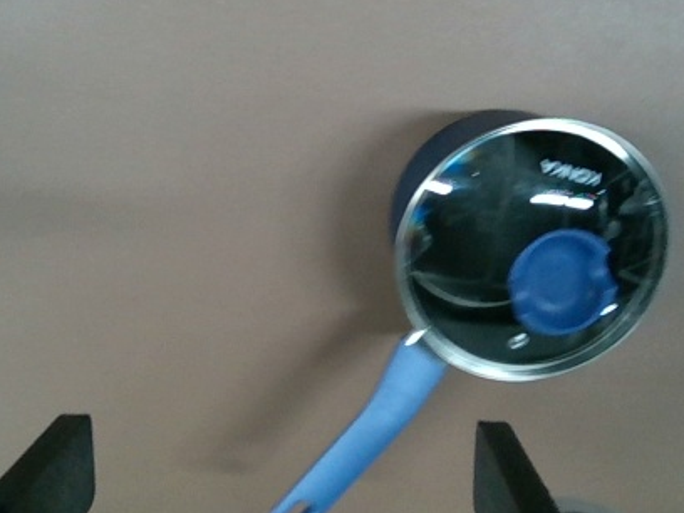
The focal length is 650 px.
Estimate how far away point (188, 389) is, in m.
0.516
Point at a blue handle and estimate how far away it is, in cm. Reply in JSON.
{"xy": [414, 371], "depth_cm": 42.6}
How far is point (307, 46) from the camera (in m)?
0.445
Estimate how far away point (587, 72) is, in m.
0.457
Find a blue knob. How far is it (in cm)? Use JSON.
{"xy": [564, 287], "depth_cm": 36.2}
